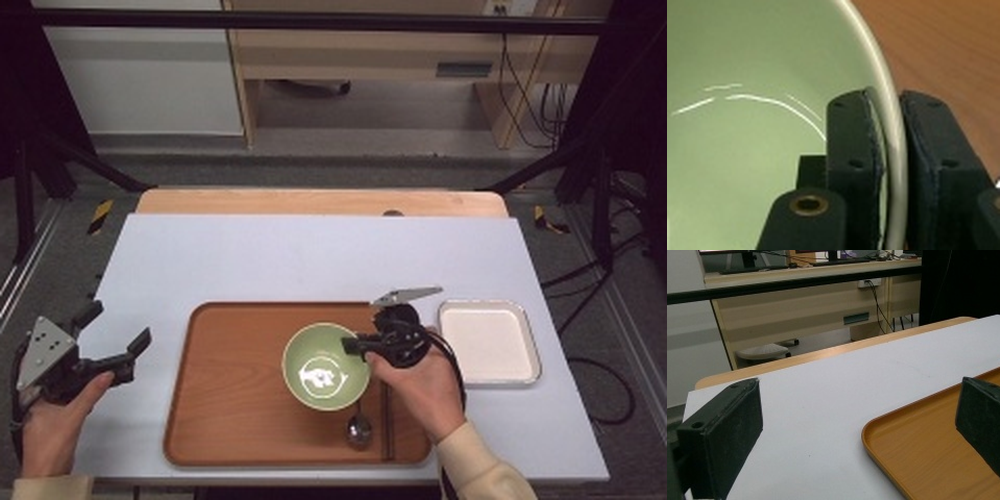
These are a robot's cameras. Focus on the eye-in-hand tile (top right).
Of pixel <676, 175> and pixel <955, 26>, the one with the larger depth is pixel <955, 26>.
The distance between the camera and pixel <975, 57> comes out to 18.3cm.
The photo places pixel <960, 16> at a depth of 19.3cm.
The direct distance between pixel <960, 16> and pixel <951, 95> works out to 3.7cm.
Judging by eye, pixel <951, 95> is 18.0cm from the camera.
